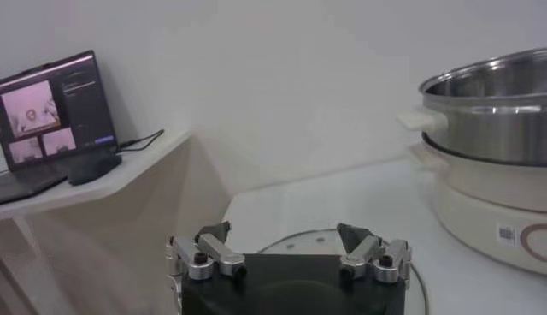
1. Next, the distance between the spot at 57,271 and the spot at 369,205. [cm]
Roughly 107.2 centimetres
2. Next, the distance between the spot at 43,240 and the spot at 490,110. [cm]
Roughly 122.6 centimetres
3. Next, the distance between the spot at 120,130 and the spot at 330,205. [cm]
Roughly 59.7 centimetres
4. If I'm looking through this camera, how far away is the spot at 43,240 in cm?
Roughly 92.7 centimetres
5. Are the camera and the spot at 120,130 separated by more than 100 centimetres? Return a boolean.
False
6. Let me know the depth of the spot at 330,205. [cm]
Roughly 60.5 centimetres
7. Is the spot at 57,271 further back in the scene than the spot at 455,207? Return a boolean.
True
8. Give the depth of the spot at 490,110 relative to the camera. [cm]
Roughly 29.6 centimetres
